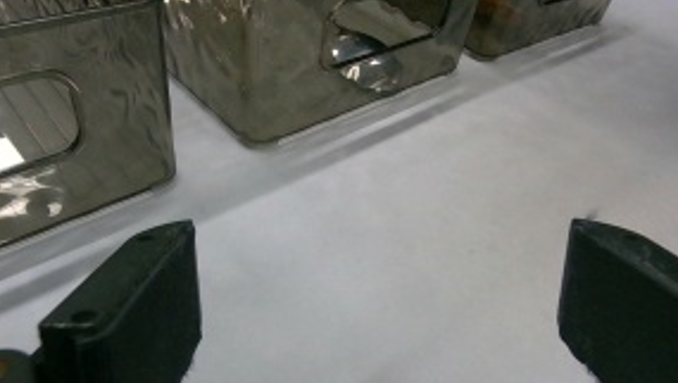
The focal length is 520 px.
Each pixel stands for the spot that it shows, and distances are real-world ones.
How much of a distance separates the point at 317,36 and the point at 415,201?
7.9cm

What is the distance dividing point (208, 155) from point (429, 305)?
0.373 ft

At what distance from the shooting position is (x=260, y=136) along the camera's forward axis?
22.8 cm

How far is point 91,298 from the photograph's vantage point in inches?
2.70

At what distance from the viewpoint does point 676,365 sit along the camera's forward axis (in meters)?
0.070

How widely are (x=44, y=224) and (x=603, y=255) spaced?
17.3 centimetres

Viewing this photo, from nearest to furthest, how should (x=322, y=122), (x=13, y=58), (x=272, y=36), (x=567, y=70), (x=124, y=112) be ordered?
1. (x=13, y=58)
2. (x=124, y=112)
3. (x=272, y=36)
4. (x=322, y=122)
5. (x=567, y=70)

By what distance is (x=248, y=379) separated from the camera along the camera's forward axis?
5.96 inches

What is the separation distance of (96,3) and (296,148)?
0.099m

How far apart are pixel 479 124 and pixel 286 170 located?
4.33 inches

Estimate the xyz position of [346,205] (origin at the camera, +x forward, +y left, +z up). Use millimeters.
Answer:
(213, -3, -6)

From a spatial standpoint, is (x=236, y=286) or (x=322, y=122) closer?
(x=236, y=286)

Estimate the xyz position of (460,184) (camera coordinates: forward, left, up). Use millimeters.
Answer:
(232, -54, 3)

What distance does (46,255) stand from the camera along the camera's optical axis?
17.5 centimetres

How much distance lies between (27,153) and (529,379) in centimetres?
20.4

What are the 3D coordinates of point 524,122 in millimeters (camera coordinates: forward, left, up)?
(280, -100, 37)

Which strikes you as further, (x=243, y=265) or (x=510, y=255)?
(x=510, y=255)

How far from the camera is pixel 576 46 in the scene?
0.364 metres

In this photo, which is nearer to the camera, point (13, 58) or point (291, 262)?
point (13, 58)

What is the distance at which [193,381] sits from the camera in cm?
14.8

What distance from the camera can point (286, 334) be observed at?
16.4cm

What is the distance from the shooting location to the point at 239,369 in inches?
6.03

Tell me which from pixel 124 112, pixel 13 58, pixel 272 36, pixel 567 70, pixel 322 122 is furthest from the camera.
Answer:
pixel 567 70
